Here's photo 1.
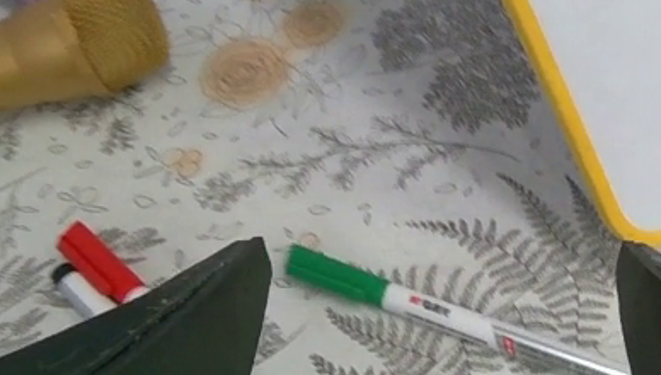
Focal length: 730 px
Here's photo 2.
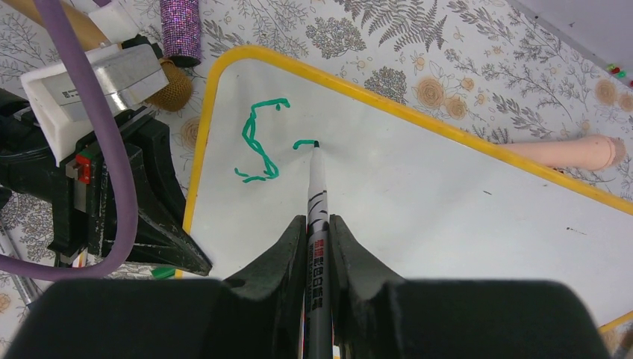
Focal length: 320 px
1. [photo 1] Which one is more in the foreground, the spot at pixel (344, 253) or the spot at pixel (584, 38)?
The spot at pixel (584, 38)
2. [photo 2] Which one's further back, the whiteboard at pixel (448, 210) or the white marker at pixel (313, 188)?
The whiteboard
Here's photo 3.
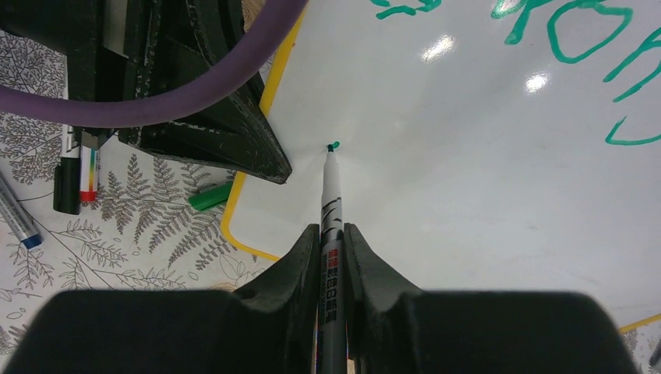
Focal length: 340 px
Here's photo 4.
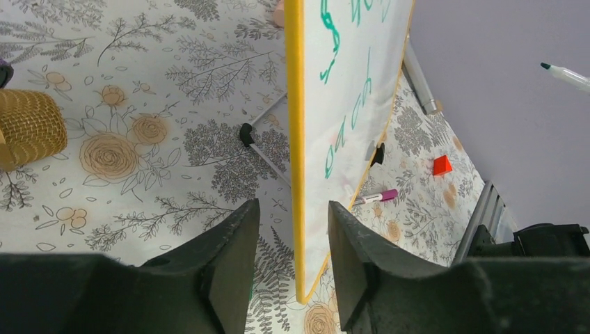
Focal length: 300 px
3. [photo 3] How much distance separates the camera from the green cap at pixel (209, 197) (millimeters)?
262 mm
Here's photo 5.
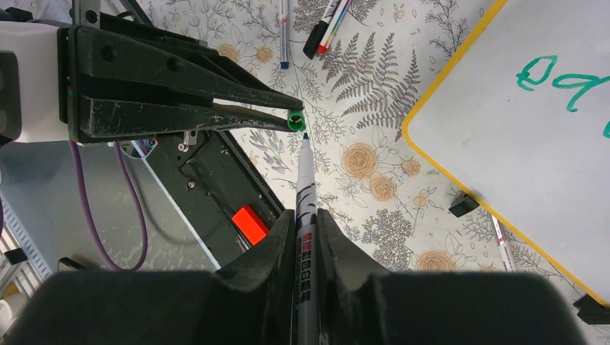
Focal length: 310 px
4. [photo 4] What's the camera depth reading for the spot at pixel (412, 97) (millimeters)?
662 mm
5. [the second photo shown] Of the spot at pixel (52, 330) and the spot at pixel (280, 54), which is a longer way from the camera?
The spot at pixel (280, 54)
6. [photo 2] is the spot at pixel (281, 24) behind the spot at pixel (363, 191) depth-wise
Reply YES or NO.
YES
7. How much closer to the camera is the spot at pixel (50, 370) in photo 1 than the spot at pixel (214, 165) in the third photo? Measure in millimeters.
98 mm
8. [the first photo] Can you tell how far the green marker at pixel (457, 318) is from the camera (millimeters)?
264 mm
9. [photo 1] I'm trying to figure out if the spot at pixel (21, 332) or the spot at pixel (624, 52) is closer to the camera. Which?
The spot at pixel (624, 52)
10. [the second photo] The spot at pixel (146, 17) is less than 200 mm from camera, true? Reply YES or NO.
NO
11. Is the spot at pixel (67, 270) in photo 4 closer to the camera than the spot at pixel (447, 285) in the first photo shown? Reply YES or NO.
YES
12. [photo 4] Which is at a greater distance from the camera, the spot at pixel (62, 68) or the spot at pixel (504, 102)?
The spot at pixel (504, 102)
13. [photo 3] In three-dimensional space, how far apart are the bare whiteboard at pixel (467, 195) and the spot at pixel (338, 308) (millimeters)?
129 mm
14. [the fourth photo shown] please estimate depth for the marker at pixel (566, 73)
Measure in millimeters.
221 mm
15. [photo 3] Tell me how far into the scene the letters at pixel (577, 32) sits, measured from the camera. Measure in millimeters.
135 mm
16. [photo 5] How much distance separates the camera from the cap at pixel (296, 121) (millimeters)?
210 mm
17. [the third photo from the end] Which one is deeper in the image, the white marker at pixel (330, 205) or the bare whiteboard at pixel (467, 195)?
The bare whiteboard
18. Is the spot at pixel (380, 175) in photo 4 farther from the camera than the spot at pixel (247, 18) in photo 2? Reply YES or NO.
YES
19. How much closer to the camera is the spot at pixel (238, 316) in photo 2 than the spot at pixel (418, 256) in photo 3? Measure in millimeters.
204 mm
